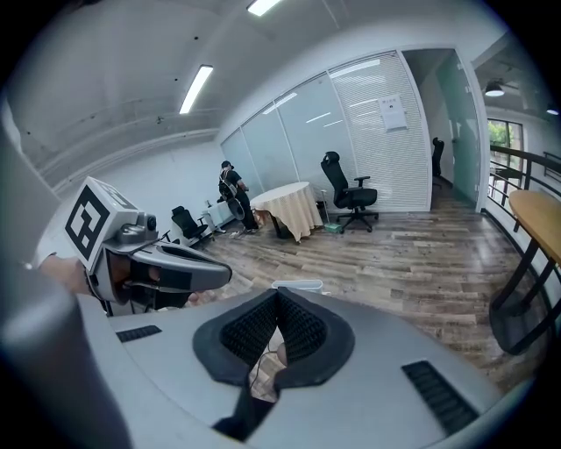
**Question:** Distance of the surface at <165, 192> from the lens? No need to be exact.
**Answer:** Maybe 2.7 m.

**Question:** is the camera less than 6 m away from the surface at <193, 116>
**Answer:** Yes

**Question:** Farther one, the surface at <269, 267> or the surface at <225, 148>?
**Answer:** Probably the surface at <225, 148>.

**Question:** depth of the surface at <366, 217>
No need to be exact.
**Answer:** The camera is 1.9 m from the surface at <366, 217>.

**Question:** How far from the camera would you say the surface at <273, 204> is? No need to be exact.
**Answer:** I'd estimate 1.7 m.

**Question:** the depth at the surface at <183, 174>? No need to be exact.
**Answer:** Looks like 3.0 m.

